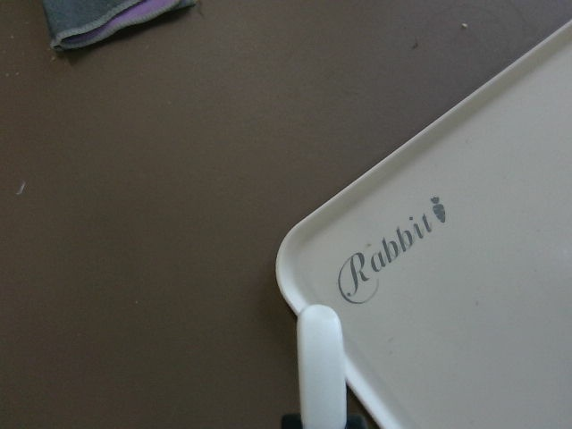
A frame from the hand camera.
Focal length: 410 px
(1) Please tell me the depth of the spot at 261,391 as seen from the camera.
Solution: 251mm
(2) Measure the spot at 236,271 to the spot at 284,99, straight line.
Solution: 126mm
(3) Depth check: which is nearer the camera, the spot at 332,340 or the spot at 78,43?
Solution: The spot at 332,340
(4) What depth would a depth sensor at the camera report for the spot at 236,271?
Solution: 270mm
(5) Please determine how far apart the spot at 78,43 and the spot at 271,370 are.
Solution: 284mm
